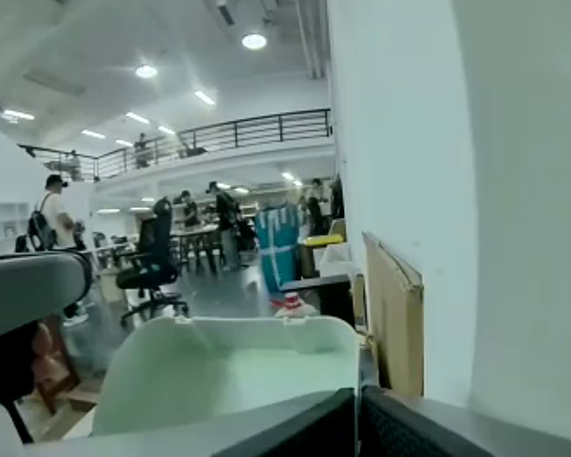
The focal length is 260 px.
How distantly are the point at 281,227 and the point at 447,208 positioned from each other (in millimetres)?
2706

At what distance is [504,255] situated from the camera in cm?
9.5

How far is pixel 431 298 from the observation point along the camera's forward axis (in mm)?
173

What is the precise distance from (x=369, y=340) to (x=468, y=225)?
16.67 inches

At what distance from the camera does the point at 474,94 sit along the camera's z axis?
0.095 m

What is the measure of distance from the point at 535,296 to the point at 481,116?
99 mm

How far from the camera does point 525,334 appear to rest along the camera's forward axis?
0.093 meters

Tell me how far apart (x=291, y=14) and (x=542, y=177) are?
6662mm

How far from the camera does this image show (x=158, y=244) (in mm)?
2561

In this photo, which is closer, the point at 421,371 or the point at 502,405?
the point at 502,405

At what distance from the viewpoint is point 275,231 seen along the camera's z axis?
111.41 inches

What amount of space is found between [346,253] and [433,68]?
227.3 cm

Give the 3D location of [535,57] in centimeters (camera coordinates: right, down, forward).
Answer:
(12.4, -9.8, 8.4)

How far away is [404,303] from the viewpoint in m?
0.220

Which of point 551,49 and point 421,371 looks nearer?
point 551,49

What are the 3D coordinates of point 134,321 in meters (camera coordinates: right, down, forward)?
(-1.568, 0.884, 2.513)

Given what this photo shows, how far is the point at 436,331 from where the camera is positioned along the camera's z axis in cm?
16.3

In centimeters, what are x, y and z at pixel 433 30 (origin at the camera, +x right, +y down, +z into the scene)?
(8.2, -12.7, 12.4)

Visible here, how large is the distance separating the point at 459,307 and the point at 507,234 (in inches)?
2.13

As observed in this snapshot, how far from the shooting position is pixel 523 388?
0.311ft

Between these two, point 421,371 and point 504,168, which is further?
point 421,371
